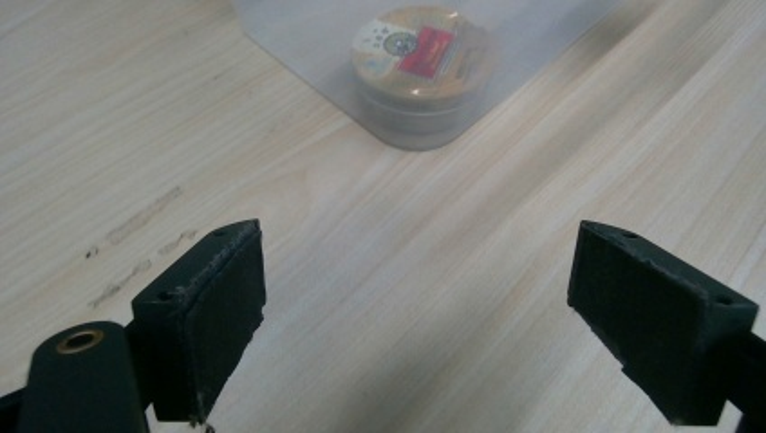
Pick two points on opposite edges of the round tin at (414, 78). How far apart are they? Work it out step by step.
Physical size ≈ 7.2 cm
Endpoints: (361, 91), (494, 59)
Size in pixels = sqrt((494 - 361)^2 + (91 - 59)^2) = 137 px
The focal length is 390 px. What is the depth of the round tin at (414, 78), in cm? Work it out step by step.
Distance = focal length * physical size / size in pixels = 390 * 7.2 / 137 = 20.5 cm
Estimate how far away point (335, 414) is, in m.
0.144
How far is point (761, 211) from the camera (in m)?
0.173
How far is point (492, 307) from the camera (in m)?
0.159
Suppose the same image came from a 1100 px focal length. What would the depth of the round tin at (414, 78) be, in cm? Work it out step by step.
Distance = focal length * physical size / size in pixels = 1100 * 7.2 / 137 = 57.8 cm
